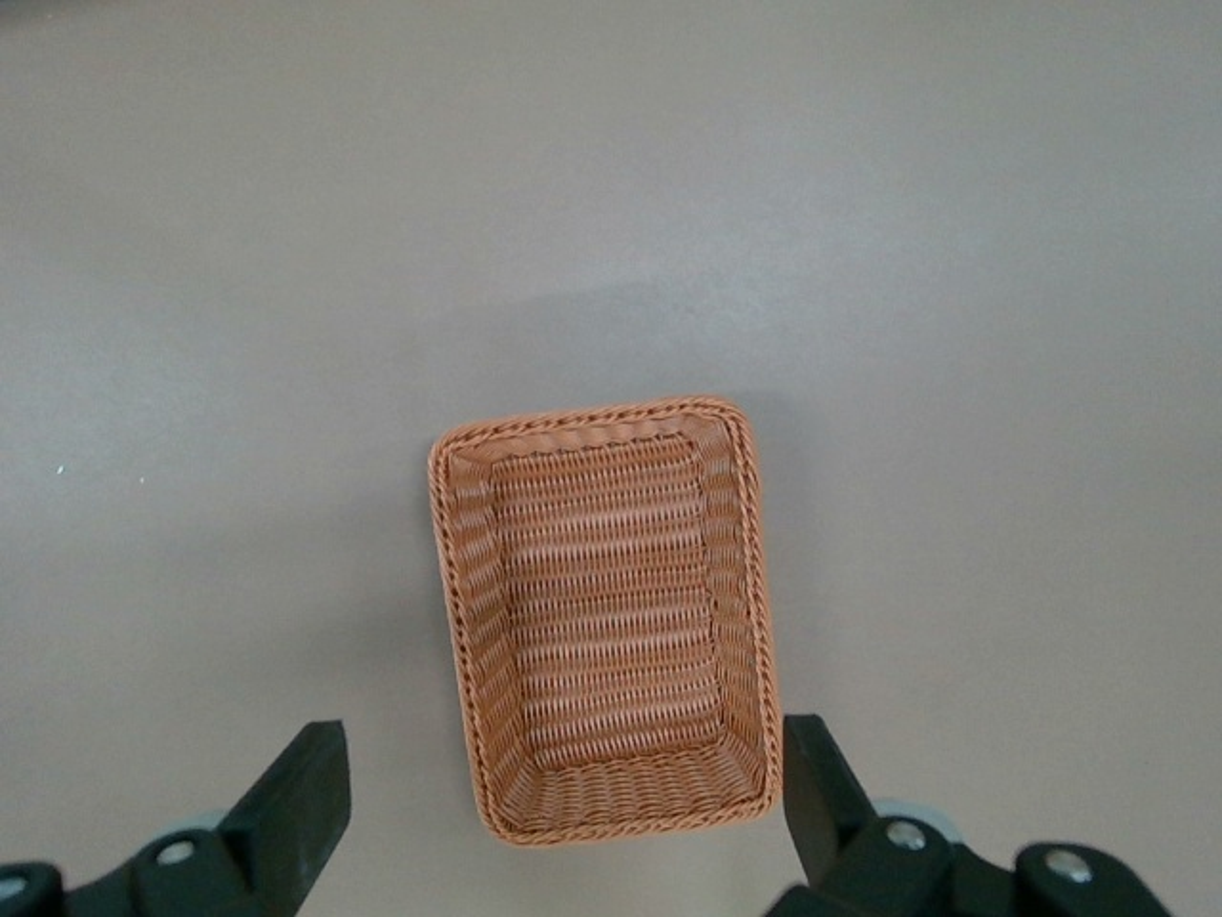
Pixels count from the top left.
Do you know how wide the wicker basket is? ~23.9 cm
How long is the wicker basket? ~33.6 cm
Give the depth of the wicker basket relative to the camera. ~60.7 cm
